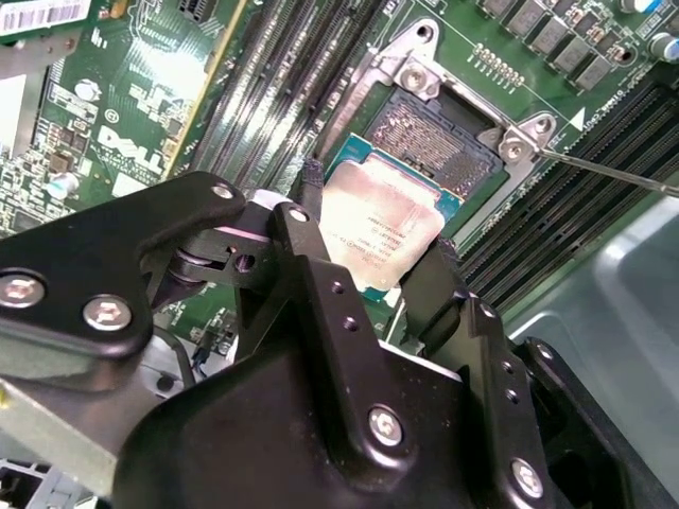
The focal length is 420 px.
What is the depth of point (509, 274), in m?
0.193
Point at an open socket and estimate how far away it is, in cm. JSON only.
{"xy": [439, 137], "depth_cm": 15.8}
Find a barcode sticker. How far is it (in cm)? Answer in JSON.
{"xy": [41, 17], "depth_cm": 10.0}
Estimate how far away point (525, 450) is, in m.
0.072
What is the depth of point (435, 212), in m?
0.143
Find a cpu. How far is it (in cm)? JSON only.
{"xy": [383, 217], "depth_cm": 14.2}
